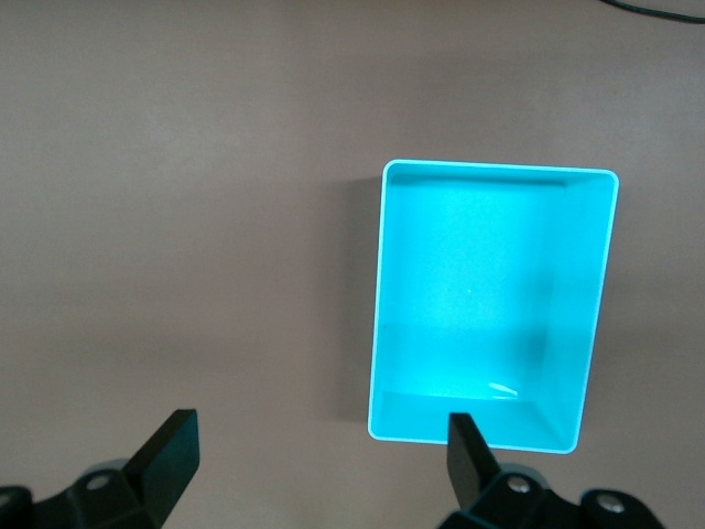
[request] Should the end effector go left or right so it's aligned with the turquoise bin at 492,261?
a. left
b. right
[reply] b
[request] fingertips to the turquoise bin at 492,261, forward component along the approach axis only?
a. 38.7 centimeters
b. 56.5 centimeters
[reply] a
